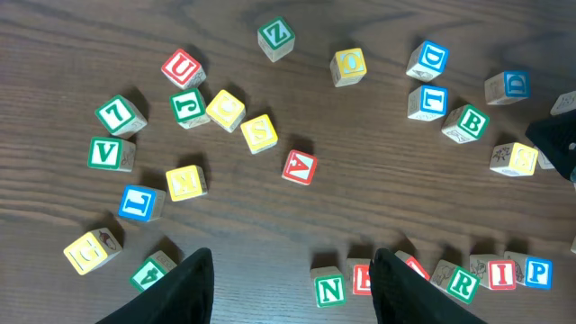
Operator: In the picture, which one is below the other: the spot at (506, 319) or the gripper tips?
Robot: the spot at (506, 319)
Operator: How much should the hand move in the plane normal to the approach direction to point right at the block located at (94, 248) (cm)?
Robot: left 18.4, down 12.2
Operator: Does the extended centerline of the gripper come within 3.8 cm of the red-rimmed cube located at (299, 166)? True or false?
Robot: false
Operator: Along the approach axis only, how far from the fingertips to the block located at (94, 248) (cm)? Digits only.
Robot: 13.8
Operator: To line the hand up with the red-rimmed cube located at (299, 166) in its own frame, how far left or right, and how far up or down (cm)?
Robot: right 1.0, down 6.3
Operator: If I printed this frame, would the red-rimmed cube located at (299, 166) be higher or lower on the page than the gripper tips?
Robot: higher
